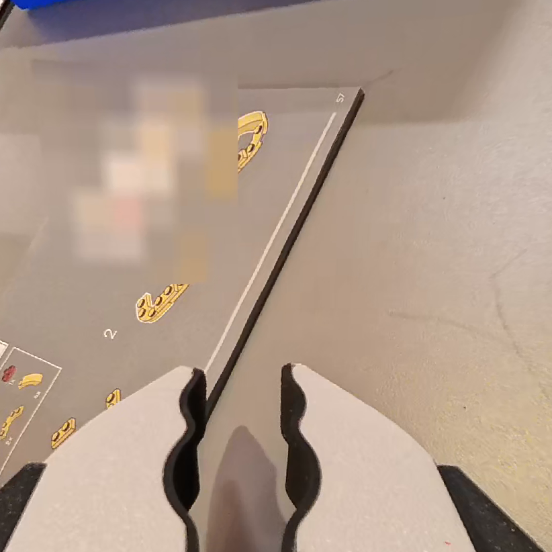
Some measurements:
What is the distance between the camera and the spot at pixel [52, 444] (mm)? about 180 mm
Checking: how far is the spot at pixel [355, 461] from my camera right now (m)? about 0.090 m
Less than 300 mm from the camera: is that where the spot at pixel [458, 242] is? yes
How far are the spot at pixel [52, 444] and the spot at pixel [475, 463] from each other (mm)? about 140 mm
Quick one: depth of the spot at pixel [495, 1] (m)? about 0.207 m
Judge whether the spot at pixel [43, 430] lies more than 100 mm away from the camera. yes
